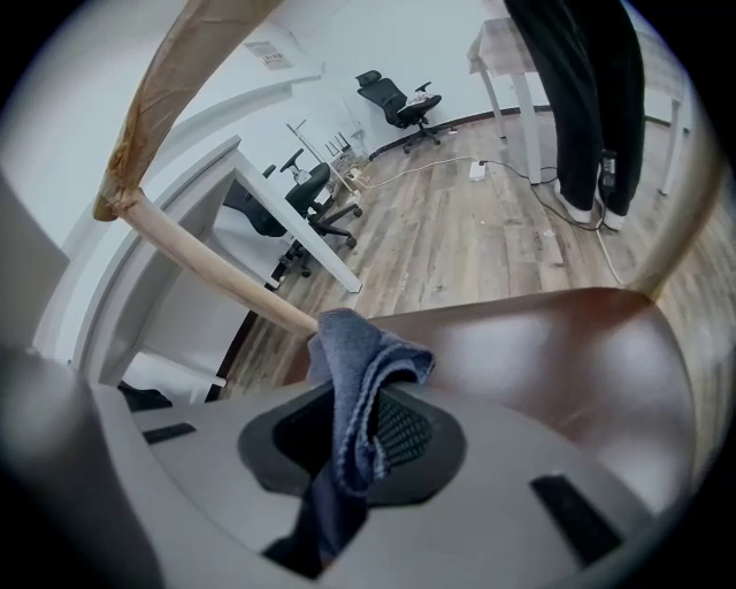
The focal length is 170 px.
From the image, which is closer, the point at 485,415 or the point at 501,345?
the point at 485,415

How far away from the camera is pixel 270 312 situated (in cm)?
16.8

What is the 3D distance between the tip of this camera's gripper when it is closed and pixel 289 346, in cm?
90.8

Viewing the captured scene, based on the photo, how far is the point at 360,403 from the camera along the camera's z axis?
8.2 cm

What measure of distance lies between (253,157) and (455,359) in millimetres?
1861

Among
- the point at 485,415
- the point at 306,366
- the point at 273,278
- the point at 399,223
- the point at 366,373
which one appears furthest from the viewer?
the point at 273,278

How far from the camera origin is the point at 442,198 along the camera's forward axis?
87.0 cm

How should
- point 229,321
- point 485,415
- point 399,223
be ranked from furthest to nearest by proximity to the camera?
1. point 229,321
2. point 399,223
3. point 485,415

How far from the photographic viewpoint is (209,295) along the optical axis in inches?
40.95

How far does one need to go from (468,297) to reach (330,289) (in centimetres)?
68.7

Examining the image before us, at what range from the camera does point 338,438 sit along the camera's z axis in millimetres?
83

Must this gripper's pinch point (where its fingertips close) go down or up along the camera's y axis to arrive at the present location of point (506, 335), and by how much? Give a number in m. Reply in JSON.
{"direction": "up", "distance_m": 0.026}

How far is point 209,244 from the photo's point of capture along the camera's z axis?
3.312ft

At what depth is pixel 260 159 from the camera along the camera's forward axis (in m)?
1.17

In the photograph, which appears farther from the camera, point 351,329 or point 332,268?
point 332,268

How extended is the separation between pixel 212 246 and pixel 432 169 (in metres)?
1.77

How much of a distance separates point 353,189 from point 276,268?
1.02 m

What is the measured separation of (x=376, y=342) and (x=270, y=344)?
110.6cm

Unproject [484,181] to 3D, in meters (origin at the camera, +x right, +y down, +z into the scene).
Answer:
(0.715, -0.639, 0.751)

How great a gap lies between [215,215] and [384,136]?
2522mm

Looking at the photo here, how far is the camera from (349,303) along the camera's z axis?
82.1 cm

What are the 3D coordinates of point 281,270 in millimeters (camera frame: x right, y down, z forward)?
(-693, -210, 1483)

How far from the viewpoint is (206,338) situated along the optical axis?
1.02m

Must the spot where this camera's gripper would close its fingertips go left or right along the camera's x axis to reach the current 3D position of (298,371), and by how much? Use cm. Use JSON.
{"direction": "left", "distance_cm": 6.0}

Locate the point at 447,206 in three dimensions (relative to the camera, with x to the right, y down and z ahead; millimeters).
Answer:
(477, -467, 807)

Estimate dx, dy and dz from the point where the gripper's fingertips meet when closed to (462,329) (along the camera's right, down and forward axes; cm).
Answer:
(8.1, -2.8, 0.4)

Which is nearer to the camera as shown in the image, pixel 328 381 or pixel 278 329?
pixel 328 381
